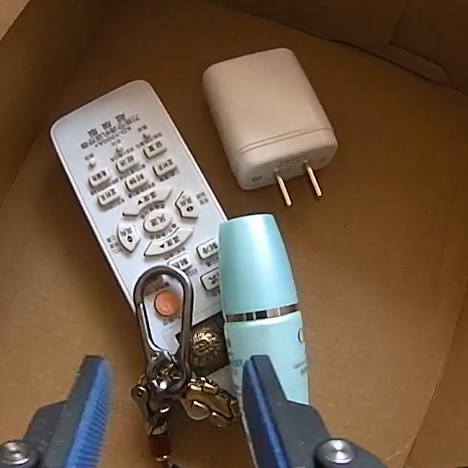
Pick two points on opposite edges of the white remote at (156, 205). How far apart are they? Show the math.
Real size ~ 4.6 cm
Edge pixels: (95, 235), (206, 181)
Size in the image = sqrt((206 - 95)**2 + (235 - 181)**2) = 123 px
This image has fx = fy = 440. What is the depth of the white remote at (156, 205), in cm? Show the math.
Distance = focal length * real size / size in the image = 440 * 4.6 / 123 = 16.5 cm
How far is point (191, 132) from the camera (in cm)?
19.1
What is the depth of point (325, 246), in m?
0.18
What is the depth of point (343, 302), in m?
0.17
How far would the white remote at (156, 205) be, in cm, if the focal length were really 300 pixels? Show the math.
Distance = focal length * real size / size in the image = 300 * 4.6 / 123 = 11.2 cm
